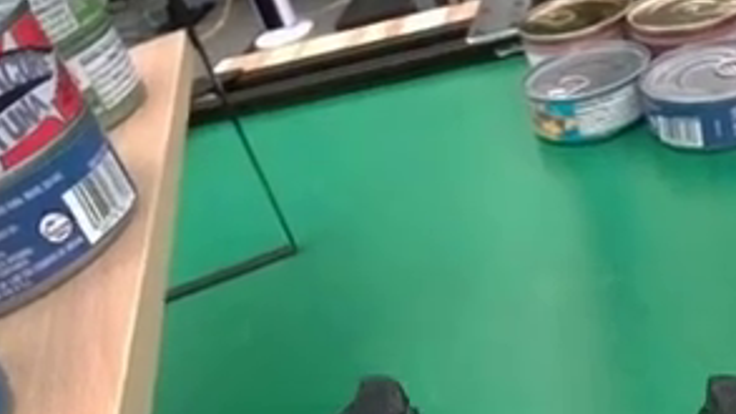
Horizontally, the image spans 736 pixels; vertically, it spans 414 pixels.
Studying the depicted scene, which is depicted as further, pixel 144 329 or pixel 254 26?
pixel 254 26

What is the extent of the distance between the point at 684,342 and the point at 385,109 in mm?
392

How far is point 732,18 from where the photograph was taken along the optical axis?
505mm

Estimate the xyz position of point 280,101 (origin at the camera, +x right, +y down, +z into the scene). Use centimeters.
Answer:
(-7.6, -9.4, 76.8)

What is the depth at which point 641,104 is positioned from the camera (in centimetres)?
49.0

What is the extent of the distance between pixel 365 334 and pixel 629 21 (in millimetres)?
295

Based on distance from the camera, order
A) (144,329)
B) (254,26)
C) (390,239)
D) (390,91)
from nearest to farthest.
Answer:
(144,329), (390,239), (390,91), (254,26)

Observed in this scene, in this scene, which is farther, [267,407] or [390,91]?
[390,91]

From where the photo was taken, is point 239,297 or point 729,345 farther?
point 239,297

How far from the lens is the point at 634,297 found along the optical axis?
1.222 ft

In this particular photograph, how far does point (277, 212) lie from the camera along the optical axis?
577 millimetres

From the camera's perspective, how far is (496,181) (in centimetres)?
51.5

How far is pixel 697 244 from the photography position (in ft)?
1.275

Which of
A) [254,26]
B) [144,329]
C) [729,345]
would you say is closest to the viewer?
[144,329]

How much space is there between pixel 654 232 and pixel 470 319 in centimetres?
10.7

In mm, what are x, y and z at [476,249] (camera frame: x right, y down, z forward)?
(62, 24, 454)

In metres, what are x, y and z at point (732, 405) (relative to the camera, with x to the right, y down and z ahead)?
(0.042, 0.023, 0.088)

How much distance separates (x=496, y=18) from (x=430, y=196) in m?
0.259

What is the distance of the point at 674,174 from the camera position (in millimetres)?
449

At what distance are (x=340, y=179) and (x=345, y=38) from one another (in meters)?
0.282

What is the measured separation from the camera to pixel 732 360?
0.317m

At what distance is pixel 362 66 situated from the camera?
29.46 inches

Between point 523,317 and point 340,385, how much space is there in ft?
0.312
